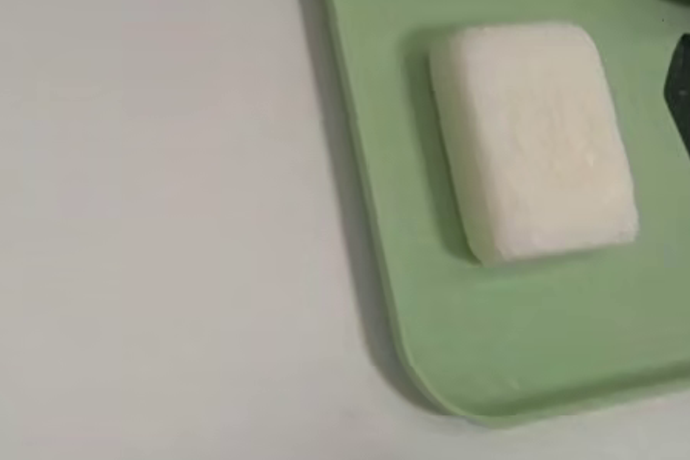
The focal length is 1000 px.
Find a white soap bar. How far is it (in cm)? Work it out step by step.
Pixel: (538, 157)
Edges: (510, 25), (556, 252)
Apparent span = √((556 − 510)² + (252 − 25)²) = 232 px
Actual span ≈ 8.3 cm
Distance from the camera = focal length × actual span / apparent span = 1000 × 8.3 / 232 = 35.8 cm
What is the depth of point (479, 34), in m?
0.360
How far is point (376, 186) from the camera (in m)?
0.361
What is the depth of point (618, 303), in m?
0.367
